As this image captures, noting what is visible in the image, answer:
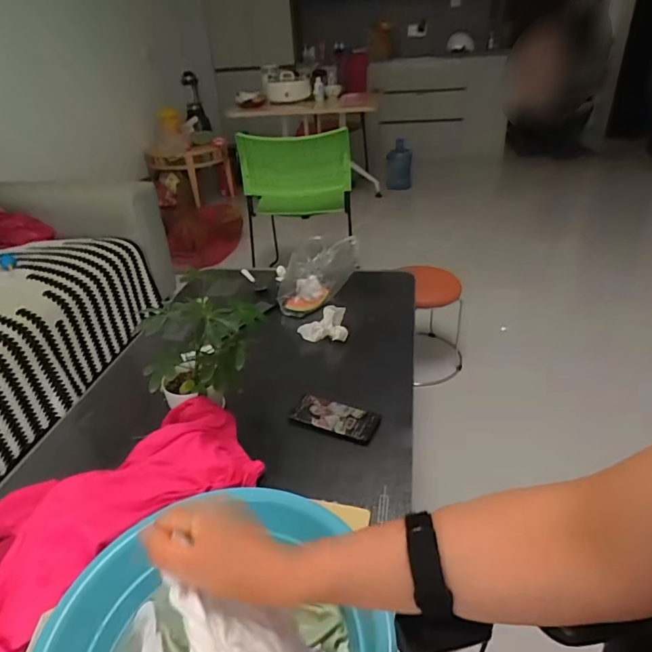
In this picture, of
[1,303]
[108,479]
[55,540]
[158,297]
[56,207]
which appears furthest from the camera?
[158,297]

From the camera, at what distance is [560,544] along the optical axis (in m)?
0.32

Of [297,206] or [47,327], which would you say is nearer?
[47,327]

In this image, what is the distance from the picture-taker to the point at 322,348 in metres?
1.12

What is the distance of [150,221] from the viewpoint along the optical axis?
1868mm

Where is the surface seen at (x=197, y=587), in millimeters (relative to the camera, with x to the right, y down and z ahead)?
(-95, 194, 348)

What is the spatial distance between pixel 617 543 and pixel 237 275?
1265 mm

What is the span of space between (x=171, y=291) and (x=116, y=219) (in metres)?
0.41

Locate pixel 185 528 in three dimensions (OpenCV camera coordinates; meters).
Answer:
(-0.109, 0.157, 0.364)

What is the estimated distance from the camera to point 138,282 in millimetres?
1871

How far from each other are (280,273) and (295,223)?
152.3cm

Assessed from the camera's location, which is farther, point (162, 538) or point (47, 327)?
point (47, 327)

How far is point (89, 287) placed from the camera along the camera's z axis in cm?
162.1

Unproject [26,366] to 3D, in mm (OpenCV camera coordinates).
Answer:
(-865, 117, 1356)

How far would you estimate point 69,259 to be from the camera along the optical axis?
1595mm

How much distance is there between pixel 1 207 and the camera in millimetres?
1829

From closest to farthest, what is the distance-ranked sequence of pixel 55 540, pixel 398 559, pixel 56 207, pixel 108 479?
pixel 398 559 → pixel 55 540 → pixel 108 479 → pixel 56 207

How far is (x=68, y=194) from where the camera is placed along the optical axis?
1.69 metres

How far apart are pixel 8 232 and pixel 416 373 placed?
1632 millimetres

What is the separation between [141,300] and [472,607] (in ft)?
5.92

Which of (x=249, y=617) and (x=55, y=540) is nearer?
(x=249, y=617)

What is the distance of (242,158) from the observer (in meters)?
1.83

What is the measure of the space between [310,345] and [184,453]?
1.393 feet
